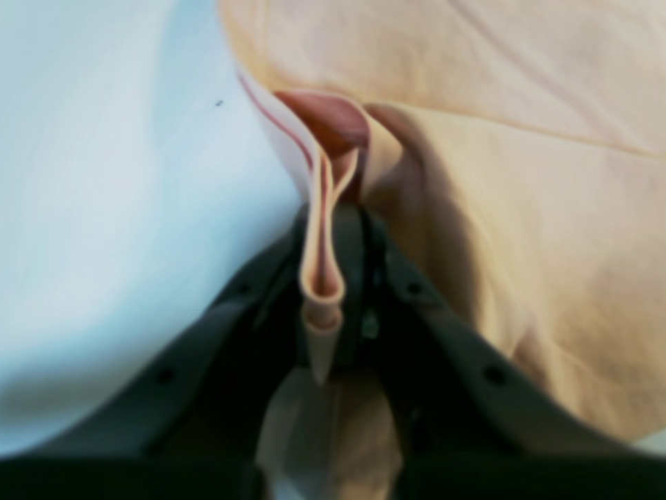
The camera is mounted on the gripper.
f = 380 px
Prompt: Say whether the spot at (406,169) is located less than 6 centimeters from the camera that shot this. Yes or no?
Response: No.

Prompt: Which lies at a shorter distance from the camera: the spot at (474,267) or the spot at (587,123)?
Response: The spot at (474,267).

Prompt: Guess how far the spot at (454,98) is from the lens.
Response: About 15 centimeters.

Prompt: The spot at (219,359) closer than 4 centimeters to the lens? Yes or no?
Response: No.

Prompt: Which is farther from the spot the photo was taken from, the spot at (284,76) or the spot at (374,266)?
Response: The spot at (284,76).

